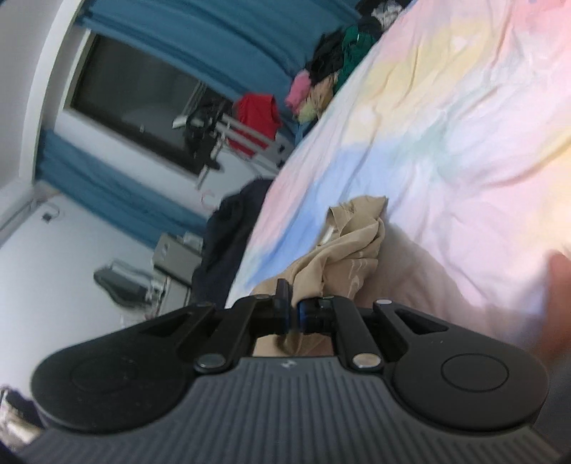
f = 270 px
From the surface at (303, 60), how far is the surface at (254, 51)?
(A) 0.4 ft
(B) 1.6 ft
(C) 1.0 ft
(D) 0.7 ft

C

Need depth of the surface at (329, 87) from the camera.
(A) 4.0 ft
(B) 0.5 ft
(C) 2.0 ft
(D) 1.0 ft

A

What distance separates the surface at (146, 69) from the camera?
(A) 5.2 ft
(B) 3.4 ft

A

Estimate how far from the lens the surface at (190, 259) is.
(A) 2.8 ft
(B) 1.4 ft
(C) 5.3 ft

C

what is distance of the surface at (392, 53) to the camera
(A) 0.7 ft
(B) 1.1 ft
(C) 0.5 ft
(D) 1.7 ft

D

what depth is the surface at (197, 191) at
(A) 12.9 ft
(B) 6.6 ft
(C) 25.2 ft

B

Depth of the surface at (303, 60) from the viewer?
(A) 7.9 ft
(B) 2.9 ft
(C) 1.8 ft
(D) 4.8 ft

D

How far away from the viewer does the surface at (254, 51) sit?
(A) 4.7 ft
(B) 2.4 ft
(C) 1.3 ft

A

